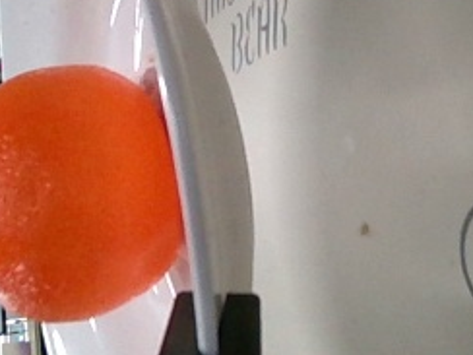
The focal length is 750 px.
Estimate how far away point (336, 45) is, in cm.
28.1
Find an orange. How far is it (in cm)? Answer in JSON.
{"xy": [70, 181], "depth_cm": 18.7}
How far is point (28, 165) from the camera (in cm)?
18.7
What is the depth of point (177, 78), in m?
0.141
